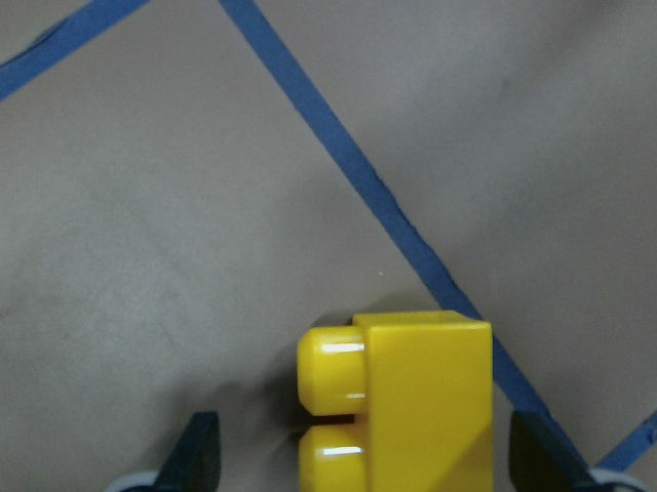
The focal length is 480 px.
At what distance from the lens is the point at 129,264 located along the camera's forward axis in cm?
15.8

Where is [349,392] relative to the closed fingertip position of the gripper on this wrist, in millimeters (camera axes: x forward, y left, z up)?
(-19, 7, 15)

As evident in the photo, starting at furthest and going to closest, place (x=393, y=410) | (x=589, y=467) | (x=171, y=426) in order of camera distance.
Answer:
1. (x=589, y=467)
2. (x=171, y=426)
3. (x=393, y=410)

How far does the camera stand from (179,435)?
6.33 inches

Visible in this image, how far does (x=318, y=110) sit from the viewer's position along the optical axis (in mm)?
167

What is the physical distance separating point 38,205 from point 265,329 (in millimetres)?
84

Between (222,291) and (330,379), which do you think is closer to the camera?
(330,379)

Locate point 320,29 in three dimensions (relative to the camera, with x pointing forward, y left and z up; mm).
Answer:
(167, 4, 77)

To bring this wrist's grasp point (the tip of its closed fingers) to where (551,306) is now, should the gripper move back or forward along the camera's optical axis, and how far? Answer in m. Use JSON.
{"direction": "forward", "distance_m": 0.020}

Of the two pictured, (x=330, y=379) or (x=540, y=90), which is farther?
(x=540, y=90)

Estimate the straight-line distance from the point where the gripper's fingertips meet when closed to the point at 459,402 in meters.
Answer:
0.034

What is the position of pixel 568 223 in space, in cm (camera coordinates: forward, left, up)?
(18.1, -9.0, 0.9)

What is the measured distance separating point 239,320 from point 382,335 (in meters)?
0.052

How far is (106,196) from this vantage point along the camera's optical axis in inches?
6.19

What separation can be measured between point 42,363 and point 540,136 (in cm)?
19.2

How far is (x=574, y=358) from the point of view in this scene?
182 mm

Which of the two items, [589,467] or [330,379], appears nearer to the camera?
[330,379]

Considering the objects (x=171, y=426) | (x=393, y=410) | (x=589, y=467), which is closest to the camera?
(x=393, y=410)

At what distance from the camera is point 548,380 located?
0.592 feet

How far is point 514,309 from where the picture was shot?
7.02 inches

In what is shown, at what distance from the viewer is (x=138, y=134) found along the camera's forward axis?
0.159 meters

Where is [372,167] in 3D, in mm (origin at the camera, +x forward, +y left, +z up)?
(170, -15, 29)

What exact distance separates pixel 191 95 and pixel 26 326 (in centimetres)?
9.3

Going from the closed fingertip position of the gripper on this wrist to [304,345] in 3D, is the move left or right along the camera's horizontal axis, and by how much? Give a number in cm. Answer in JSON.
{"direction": "left", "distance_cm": 2.1}

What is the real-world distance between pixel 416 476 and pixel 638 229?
12.9 centimetres

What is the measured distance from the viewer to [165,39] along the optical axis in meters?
0.160

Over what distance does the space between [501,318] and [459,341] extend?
44mm
